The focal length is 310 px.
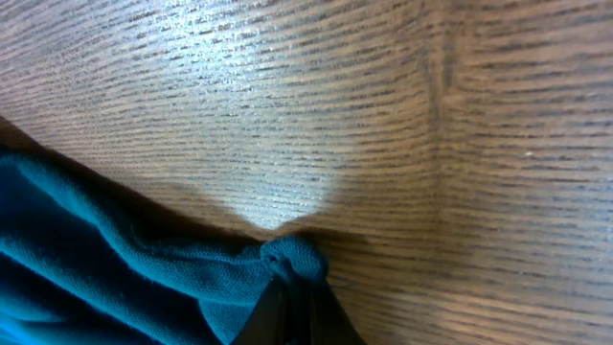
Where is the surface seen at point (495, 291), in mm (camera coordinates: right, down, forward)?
(46, 29, 74)

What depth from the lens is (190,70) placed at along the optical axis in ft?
0.258

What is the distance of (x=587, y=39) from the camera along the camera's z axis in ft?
0.153

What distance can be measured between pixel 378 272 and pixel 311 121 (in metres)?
0.046

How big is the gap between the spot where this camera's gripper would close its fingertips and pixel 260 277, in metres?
0.014

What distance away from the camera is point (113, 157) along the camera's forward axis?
0.110 m

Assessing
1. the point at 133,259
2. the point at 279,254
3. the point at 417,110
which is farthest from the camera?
the point at 133,259

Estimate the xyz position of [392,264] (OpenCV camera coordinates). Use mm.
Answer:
(24, 25, 83)

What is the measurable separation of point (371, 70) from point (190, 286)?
0.303 ft

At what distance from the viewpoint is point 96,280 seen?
0.127 m

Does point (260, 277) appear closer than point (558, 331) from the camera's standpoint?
No

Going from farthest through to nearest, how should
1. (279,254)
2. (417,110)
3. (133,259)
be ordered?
(133,259)
(279,254)
(417,110)

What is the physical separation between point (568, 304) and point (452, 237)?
2.8cm

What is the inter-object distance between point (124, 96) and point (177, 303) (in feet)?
0.281

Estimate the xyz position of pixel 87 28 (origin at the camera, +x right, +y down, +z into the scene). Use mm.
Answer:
(-60, -40, 86)

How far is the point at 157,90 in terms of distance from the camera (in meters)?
0.086

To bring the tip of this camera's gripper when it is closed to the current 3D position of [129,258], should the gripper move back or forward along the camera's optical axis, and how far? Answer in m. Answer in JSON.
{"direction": "forward", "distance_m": 0.018}

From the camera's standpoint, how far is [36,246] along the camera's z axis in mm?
130

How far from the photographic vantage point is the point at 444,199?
0.223ft

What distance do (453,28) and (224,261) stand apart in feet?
0.290

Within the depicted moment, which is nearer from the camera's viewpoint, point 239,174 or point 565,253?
point 565,253

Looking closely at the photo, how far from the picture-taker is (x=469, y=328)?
0.271 ft

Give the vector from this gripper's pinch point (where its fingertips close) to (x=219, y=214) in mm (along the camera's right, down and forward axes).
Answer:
(-27, -21, 7)

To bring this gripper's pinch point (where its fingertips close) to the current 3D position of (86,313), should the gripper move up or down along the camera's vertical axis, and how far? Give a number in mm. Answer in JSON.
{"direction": "down", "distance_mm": 46}

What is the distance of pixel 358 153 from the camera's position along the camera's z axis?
0.071 meters

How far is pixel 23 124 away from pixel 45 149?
1.2 cm
